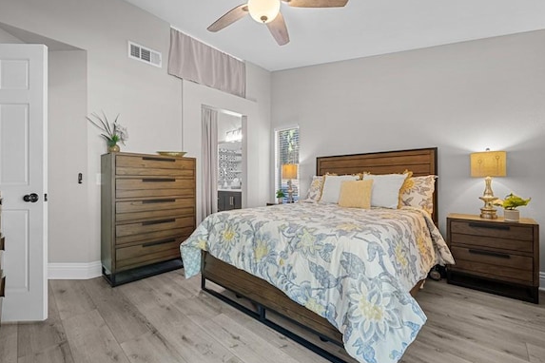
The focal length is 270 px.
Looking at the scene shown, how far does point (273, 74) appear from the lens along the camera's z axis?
4.93 metres

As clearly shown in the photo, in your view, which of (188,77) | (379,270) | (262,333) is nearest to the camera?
(379,270)

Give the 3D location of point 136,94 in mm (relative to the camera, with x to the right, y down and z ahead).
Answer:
(-1629, -1041, 3146)

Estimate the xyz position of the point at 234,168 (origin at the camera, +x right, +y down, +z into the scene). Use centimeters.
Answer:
(-81, -27, 563)

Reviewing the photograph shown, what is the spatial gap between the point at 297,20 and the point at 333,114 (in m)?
1.55

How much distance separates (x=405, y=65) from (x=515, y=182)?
6.35 ft

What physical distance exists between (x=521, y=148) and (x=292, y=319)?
3090 millimetres

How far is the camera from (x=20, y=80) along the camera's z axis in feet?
6.25

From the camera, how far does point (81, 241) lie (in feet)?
9.23

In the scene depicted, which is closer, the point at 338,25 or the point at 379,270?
the point at 379,270

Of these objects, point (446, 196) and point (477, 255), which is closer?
point (477, 255)

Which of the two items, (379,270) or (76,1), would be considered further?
(76,1)

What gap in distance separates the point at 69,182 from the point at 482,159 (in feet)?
14.3

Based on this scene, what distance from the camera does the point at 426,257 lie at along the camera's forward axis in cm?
241

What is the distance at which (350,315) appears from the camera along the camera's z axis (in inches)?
55.1

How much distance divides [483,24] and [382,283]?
320 cm

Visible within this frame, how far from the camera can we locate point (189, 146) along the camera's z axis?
3.68 meters

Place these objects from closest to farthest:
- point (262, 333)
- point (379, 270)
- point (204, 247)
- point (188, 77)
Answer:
point (379, 270)
point (262, 333)
point (204, 247)
point (188, 77)

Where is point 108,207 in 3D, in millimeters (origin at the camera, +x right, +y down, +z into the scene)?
(-1683, 269, 2707)

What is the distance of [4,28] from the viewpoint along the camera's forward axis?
236cm

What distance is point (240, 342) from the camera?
5.85 ft

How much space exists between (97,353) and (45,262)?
2.79ft

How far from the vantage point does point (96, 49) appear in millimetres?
2815
